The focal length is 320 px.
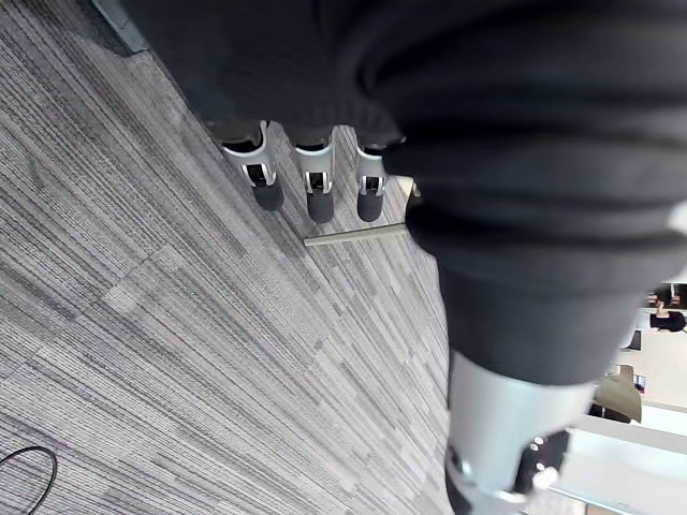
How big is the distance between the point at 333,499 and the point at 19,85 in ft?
3.629

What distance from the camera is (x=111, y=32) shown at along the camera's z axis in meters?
0.527

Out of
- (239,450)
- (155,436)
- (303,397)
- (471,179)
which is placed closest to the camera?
(471,179)

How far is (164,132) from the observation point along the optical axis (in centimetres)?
59.9

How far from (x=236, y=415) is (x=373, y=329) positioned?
51.4 centimetres

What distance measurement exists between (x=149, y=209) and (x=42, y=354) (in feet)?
0.884

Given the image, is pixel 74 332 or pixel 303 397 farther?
pixel 303 397

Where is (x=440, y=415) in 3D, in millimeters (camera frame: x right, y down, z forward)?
(396, 664, 1472)

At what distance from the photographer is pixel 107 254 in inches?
20.83

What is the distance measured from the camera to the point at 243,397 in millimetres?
714

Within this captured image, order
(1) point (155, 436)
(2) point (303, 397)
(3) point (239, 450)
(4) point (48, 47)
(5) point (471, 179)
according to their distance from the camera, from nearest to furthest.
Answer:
(5) point (471, 179)
(4) point (48, 47)
(1) point (155, 436)
(3) point (239, 450)
(2) point (303, 397)

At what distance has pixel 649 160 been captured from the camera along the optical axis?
0.039 metres

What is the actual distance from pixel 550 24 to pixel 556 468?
9.0cm

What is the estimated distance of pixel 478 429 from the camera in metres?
0.072

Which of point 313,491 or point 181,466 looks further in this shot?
point 313,491

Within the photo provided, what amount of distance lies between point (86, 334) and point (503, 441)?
0.628m

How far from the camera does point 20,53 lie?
0.444 m

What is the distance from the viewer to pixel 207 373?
0.655 metres

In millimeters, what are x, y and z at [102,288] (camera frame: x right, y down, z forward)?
(-404, 30, 523)

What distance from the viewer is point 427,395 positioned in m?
1.381

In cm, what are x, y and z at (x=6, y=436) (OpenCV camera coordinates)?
(-47.2, 22.7, 43.1)

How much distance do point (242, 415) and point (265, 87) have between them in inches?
30.21

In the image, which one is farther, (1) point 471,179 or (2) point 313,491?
(2) point 313,491
